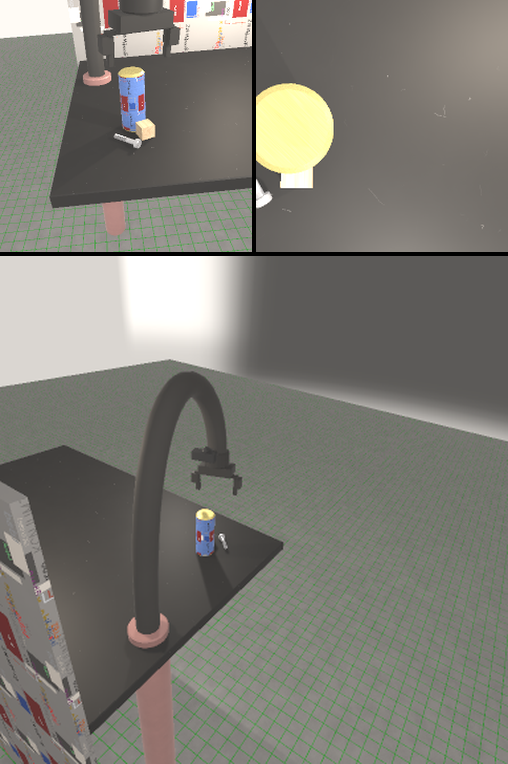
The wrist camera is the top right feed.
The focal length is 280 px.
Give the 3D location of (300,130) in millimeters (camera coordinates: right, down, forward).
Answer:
(-46, 3, 156)

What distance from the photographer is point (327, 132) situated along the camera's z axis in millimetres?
160

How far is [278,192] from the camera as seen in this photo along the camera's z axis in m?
0.278

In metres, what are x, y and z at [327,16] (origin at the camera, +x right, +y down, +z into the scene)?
(-0.057, -0.113, 0.291)

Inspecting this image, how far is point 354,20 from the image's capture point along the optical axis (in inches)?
11.79

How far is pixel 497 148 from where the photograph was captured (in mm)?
347

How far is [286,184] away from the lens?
0.252 meters

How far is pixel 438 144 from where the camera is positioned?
32.8cm

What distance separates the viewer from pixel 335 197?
296 millimetres

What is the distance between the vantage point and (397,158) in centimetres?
31.5

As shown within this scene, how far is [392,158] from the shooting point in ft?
1.029
